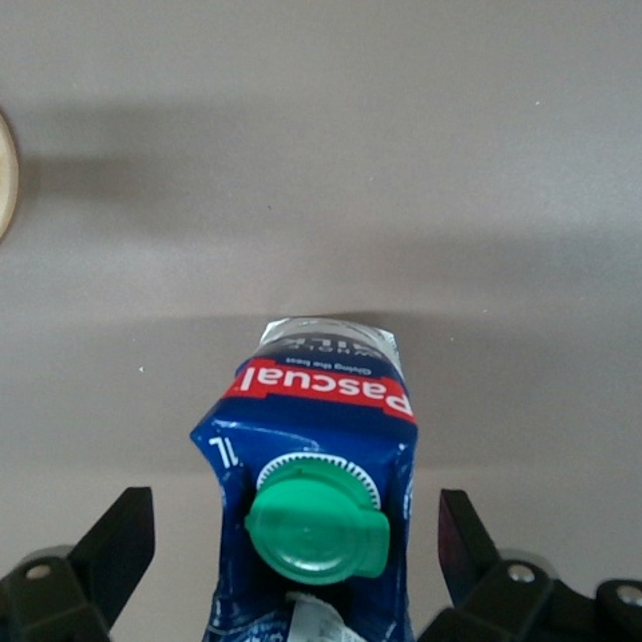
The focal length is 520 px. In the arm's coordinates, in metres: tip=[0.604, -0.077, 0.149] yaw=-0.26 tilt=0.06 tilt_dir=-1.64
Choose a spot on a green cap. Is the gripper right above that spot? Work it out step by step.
Green cap: at (316, 527)
Going straight down, the gripper lands at: (295, 522)
Error right in the picture ~ 0.008 m
Error up in the picture ~ 0.020 m
Picture right, in the arm's axes = (cos(yaw), sin(yaw)) = (cos(-0.26), sin(-0.26)) = (0.966, -0.257)
Picture up, in the arm's axes = (-sin(yaw), cos(yaw)) = (0.257, 0.966)
Move = error right * picture right + error up * picture up = 0.008 * (0.966, -0.257) + 0.020 * (0.257, 0.966) = (0.013, 0.017) m
New position = tip + move = (0.604, -0.077) + (0.013, 0.017) = (0.617, -0.060) m
Distance to move = sqrt(0.013**2 + 0.017**2) = 0.021 m
Lined up (within 0.02 m)? 0.021 >= 0.02, so no
